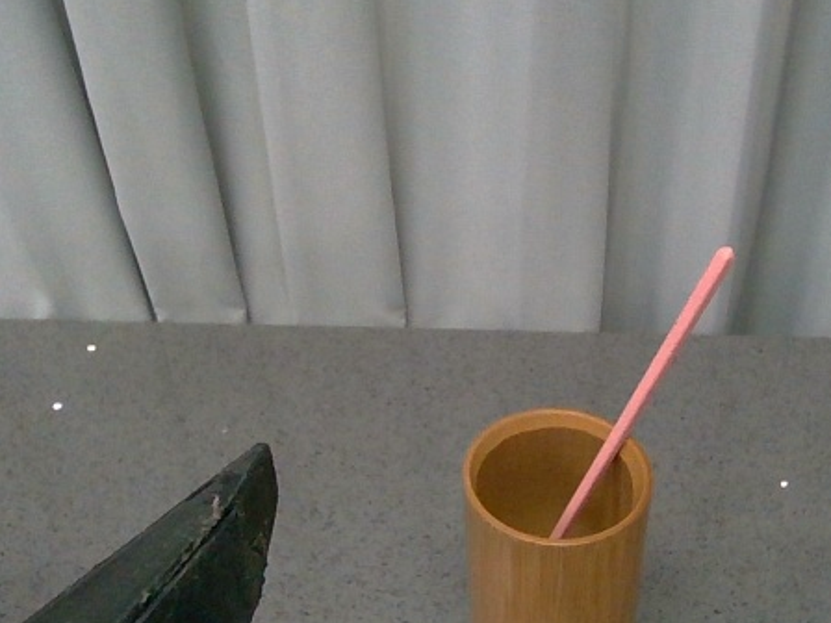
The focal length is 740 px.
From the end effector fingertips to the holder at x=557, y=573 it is 8.3 inches.
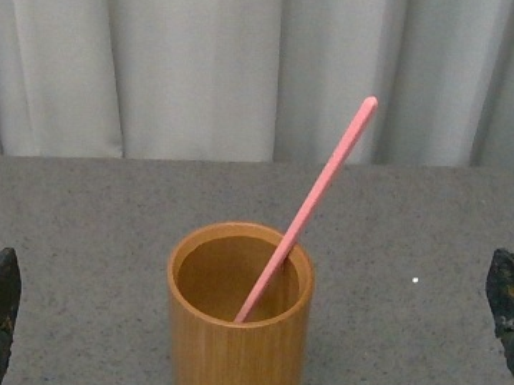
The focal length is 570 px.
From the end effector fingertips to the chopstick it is 9.0 inches.
